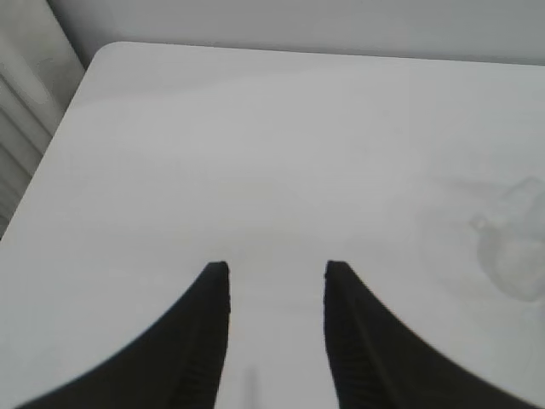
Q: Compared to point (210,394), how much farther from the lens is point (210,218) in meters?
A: About 0.304 m
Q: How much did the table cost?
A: The photo can't tell me that.
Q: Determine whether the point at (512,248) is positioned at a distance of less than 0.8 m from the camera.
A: Yes
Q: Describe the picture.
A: A gripper's two dark fingers reach over a mostly bare white table, with a pale, rounded object partly in view on the right.
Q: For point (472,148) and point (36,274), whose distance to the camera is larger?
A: Point (472,148)
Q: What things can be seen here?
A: A white tabletop, two black gripper fingers, a pale rounded object at the right edge and a grey ridged surface at the top left.
